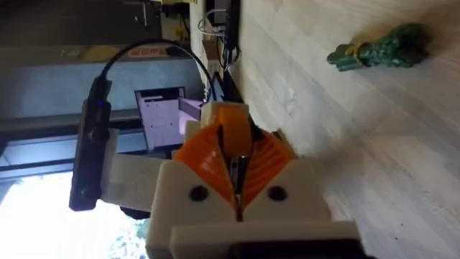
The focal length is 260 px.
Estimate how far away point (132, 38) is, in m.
2.891
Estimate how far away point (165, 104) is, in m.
2.051
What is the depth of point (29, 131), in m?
2.706
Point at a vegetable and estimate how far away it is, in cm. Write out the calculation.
Location: (381, 49)
Opposite edges: (337, 68), (429, 38)
Span in the image = √((429 - 337)² + (68 - 38)²) = 97 px
True span ≈ 8.9 cm
Distance = focal length × true span / span in the image = 260 × 8.9 / 97 = 23.9 cm
